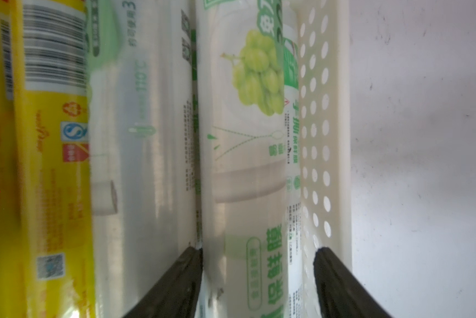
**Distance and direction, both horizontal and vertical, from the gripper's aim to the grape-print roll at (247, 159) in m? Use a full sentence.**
The gripper is lined up with the grape-print roll at (247, 159) once it moves 0.005 meters to the left and 0.046 meters up.

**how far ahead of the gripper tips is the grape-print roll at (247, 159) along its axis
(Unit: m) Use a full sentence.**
Along where the gripper points, the separation between its tips and the grape-print roll at (247, 159) is 0.013 meters.

